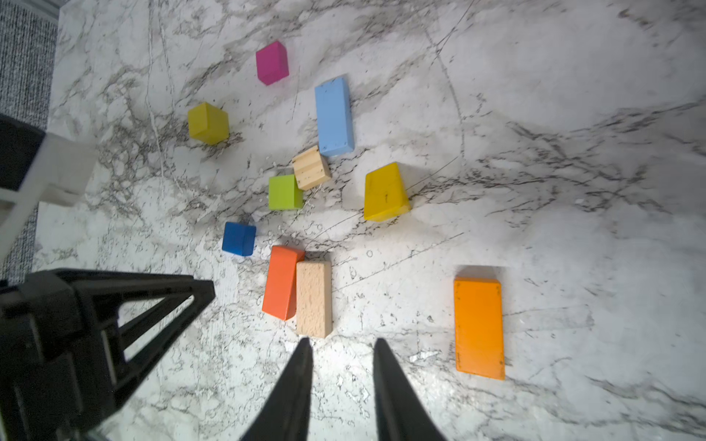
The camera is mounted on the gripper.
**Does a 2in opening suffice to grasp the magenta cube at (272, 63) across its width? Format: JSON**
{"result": true}

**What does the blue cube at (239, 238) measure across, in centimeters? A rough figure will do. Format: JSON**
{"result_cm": 3}

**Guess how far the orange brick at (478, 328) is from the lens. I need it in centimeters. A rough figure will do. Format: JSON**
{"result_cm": 16}

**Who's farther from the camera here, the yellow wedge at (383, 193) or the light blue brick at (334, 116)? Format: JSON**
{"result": "light blue brick"}

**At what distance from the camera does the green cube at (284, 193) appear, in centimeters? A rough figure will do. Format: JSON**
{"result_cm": 23}

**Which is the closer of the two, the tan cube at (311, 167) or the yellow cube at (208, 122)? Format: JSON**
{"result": "tan cube"}

